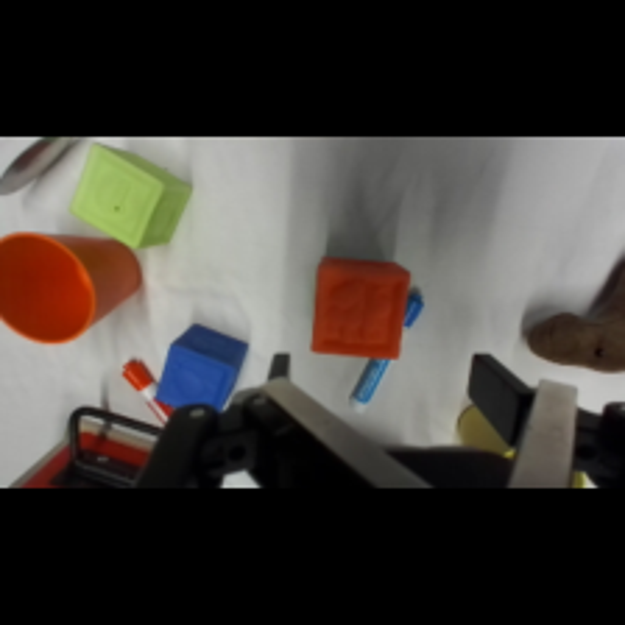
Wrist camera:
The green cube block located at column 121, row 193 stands 5 cm high.
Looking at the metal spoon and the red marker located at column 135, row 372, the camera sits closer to the metal spoon.
